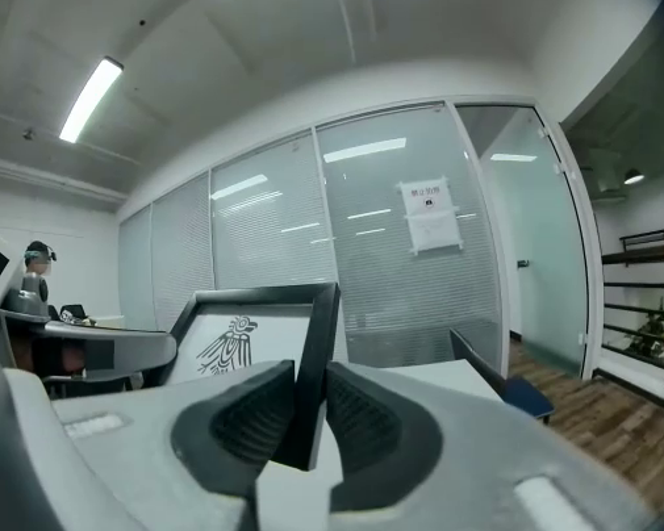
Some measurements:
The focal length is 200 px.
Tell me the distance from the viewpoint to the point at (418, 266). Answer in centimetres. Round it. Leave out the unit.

130

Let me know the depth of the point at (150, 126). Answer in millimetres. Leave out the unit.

1822

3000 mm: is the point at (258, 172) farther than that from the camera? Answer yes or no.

No

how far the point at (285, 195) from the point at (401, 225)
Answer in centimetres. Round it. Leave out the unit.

90

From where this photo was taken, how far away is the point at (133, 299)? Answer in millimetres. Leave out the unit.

1937

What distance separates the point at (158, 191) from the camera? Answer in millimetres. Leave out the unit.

1893

